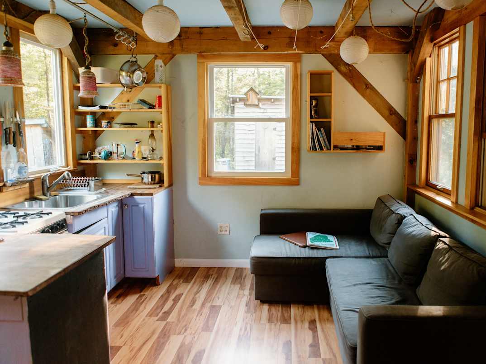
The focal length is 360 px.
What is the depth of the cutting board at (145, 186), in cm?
351.0
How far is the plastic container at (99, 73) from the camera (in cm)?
348.2
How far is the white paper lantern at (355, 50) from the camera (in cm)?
260.7
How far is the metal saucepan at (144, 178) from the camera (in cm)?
359.6
